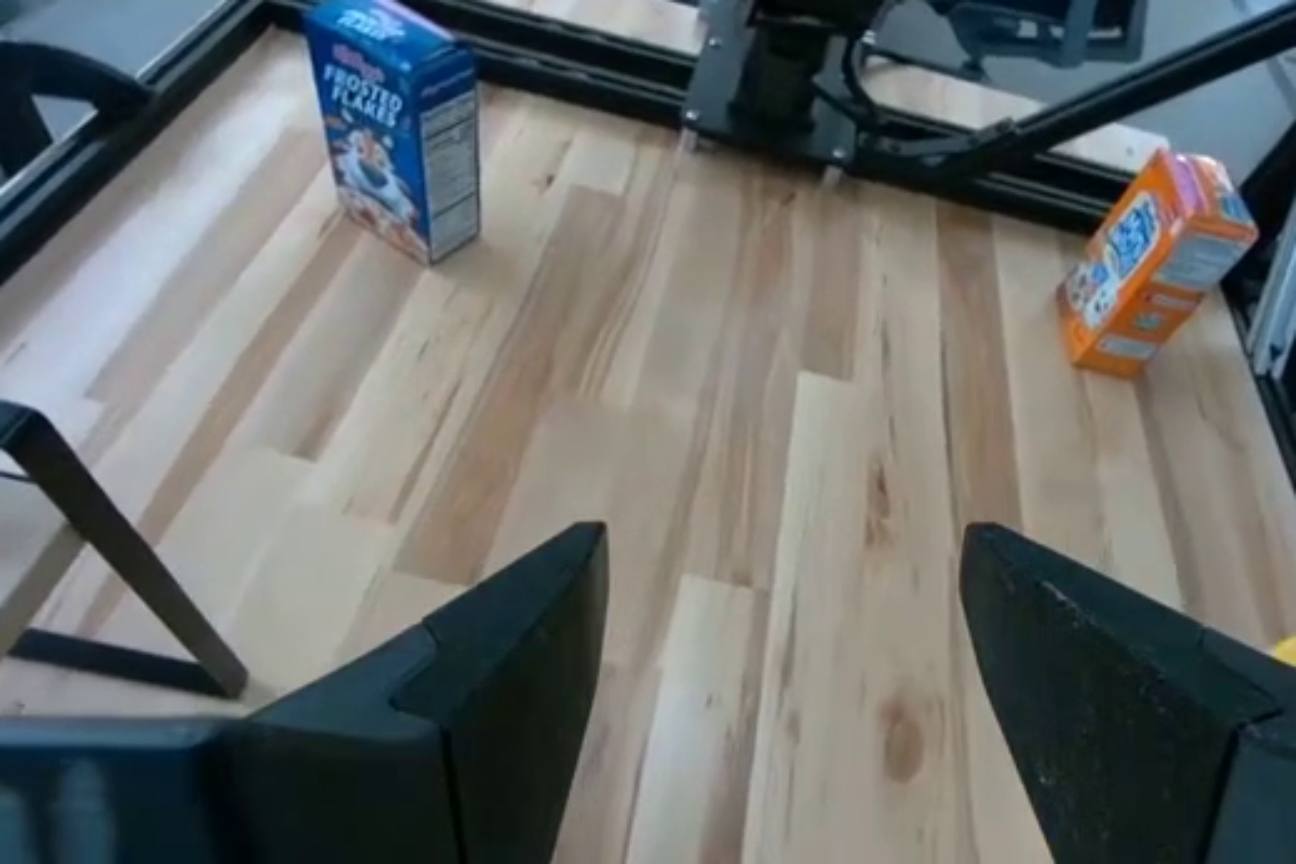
Give your best guess for how wide the orange box at <1174, 238> is.
79mm
Estimate the distance between the camera and the orange box at <1174, 238>.
440mm
depth from camera for the blue cereal box at <393, 66>
376mm
